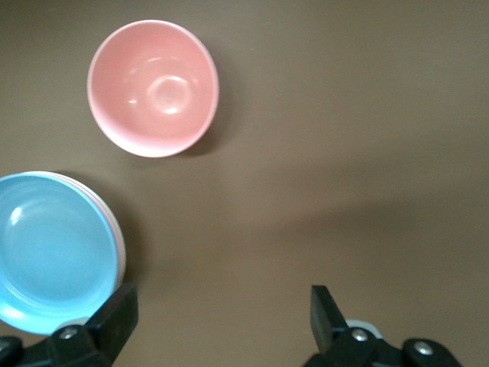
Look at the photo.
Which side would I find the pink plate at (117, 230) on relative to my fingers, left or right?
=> Left
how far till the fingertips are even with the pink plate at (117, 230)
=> 185 millimetres
